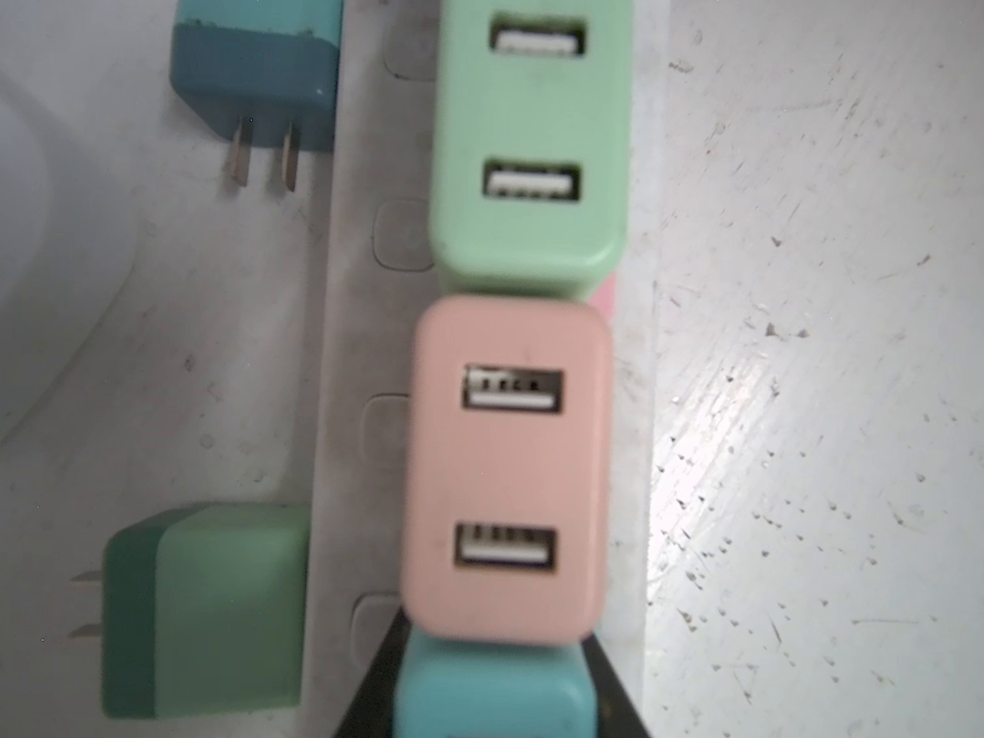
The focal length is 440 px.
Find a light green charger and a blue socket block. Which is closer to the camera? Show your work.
Light green charger: at (557, 164), depth ~ 5.6 cm
Blue socket block: at (253, 58), depth ~ 10.5 cm
Comparison: 5.6 < 10.5
Closer: light green charger
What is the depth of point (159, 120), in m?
0.129
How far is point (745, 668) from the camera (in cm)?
12.9
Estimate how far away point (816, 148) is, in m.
0.134
